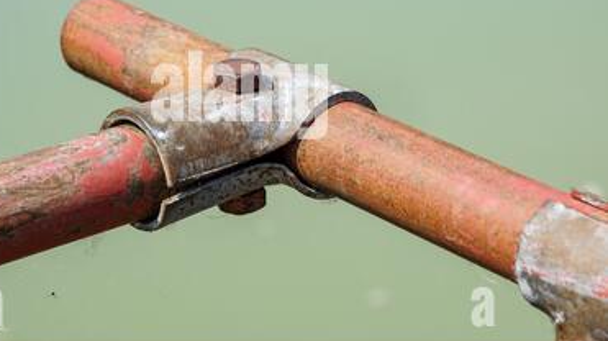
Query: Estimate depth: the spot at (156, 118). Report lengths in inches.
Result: 35.0
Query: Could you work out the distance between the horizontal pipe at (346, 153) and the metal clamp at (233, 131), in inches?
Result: 2.1
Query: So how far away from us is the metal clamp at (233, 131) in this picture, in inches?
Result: 35.7
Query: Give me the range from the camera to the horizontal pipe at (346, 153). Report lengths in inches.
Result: 35.6
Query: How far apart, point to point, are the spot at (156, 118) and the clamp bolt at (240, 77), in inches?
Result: 2.4
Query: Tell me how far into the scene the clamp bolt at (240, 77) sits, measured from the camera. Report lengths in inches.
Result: 36.7
